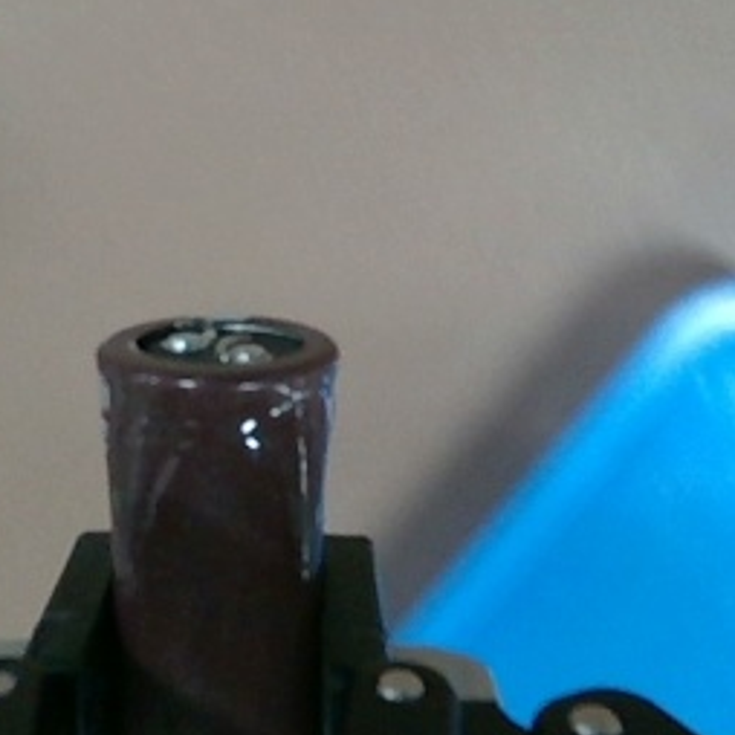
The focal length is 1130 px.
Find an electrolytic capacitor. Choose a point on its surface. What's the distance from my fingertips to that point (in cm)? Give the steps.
Where the fingertips would meet: at (222, 638), depth ≈ 16.4 cm
Electrolytic capacitor: at (215, 583), depth ≈ 13.2 cm
Forward = object depth − fingertip depth = 13.2 − 16.4 = -3.2 cm
Right of the fingertips ≈ 0.1 cm
Down from the fingertips ≈ -1.9 cm
Total distance = √(forward² + right² + down²) = √((-3.2)² + 0.1² + (-1.9)²) = 3.7 cm
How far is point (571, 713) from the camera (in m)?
0.11
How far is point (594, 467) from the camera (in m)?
0.36
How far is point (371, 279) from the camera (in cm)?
35.8
